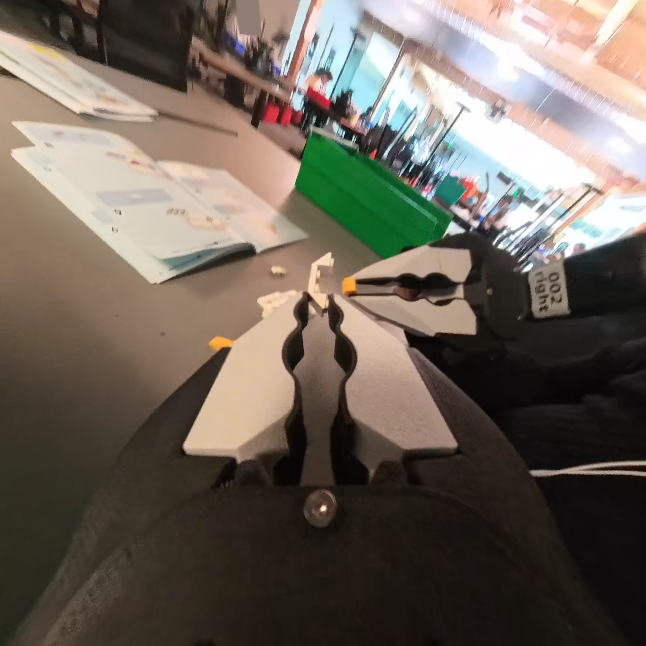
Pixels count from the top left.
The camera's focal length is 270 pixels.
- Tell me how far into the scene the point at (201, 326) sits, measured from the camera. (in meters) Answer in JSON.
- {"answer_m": 0.201}
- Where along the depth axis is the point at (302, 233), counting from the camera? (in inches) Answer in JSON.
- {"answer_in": 15.8}
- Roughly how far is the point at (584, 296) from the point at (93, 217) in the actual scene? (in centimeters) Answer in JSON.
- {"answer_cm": 36.8}
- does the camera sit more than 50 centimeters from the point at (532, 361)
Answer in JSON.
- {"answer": false}
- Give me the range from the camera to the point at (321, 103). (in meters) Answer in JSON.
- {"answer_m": 3.835}
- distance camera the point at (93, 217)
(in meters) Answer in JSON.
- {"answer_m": 0.219}
